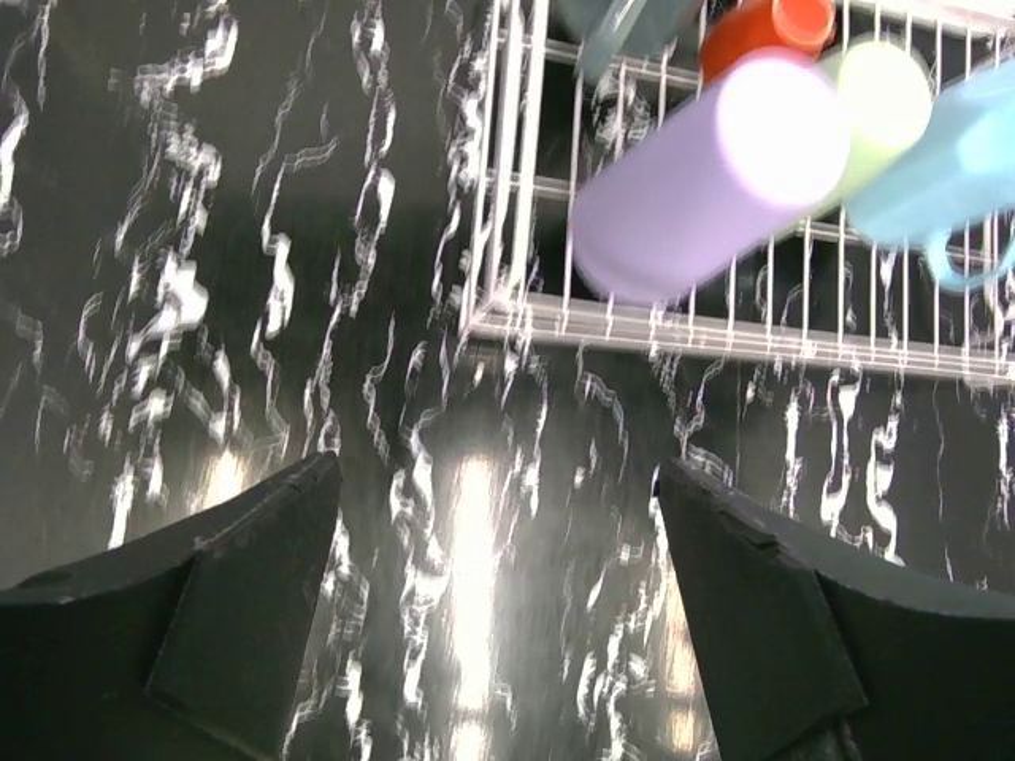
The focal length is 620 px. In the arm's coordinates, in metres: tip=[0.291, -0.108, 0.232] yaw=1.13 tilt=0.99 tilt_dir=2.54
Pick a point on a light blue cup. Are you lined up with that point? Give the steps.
Light blue cup: pixel (953, 178)
Spot straight below the gripper: (412, 454)
Offset right in the image ≈ 0.275 m
Offset up in the image ≈ 0.154 m
Image right, in the arm's axes = (cos(yaw), sin(yaw)) = (cos(1.13), sin(1.13)) = (0.427, 0.904)
Image up, in the arm's axes = (-sin(yaw), cos(yaw)) = (-0.904, 0.427)
Move = offset right × image right + offset up × image up = 0.275 × (0.427, 0.904) + 0.154 × (-0.904, 0.427) = (-0.022, 0.314) m
New position = tip + move = (0.291, -0.108) + (-0.022, 0.314) = (0.269, 0.206) m
Length of the move = √((-0.022)² + 0.314²) = 0.315 m
Lined up (within 0.02 m)? 0.315 ≥ 0.02, so no
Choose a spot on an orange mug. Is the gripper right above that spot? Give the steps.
Orange mug: pixel (787, 30)
Spot straight below the gripper: (412, 454)
Offset right in the image ≈ 0.183 m
Offset up in the image ≈ 0.232 m
Image right, in the arm's axes = (cos(yaw), sin(yaw)) = (cos(1.13), sin(1.13)) = (0.427, 0.904)
Image up, in the arm's axes = (-sin(yaw), cos(yaw)) = (-0.904, 0.427)
Move = offset right × image right + offset up × image up = 0.183 × (0.427, 0.904) + 0.232 × (-0.904, 0.427) = (-0.132, 0.264) m
New position = tip + move = (0.291, -0.108) + (-0.132, 0.264) = (0.159, 0.156) m
Length of the move = √((-0.132)² + 0.264²) = 0.295 m
Lined up (within 0.02 m)? 0.295 ≥ 0.02, so no
